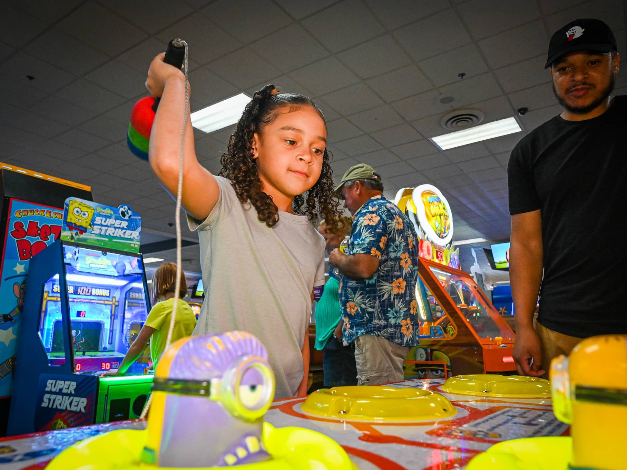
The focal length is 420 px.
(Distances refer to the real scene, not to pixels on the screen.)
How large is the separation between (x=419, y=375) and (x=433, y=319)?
18.0 inches

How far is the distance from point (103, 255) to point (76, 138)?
12.6 feet

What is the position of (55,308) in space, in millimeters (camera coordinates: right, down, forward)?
(-1568, 447, 2573)

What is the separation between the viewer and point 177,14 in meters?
3.58

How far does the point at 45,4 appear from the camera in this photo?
136 inches

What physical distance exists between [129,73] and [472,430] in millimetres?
4822

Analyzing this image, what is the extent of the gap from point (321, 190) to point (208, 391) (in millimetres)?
989

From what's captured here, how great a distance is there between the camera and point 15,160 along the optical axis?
6.45 m

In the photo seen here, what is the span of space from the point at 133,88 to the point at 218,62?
1152 mm

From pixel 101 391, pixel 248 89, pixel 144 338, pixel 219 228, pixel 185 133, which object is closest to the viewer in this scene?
pixel 185 133

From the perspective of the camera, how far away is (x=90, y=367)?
8.42 feet

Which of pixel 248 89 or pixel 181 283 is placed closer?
pixel 181 283

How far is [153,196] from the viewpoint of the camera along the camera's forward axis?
26.1ft

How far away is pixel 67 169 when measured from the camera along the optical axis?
685 cm

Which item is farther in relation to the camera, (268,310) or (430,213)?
(430,213)

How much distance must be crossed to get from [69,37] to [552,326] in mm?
4463

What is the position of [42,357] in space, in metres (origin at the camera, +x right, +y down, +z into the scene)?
(-1.54, 0.70, 2.41)

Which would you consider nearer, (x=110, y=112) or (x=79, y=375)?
(x=79, y=375)

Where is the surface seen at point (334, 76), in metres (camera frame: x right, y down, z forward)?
(0.22, -1.68, 4.46)

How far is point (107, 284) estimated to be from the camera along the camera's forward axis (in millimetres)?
2828

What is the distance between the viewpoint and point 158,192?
7.70 metres

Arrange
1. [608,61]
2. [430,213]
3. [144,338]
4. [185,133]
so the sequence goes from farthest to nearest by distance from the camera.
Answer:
[430,213] > [144,338] > [608,61] > [185,133]

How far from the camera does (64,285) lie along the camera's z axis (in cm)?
231
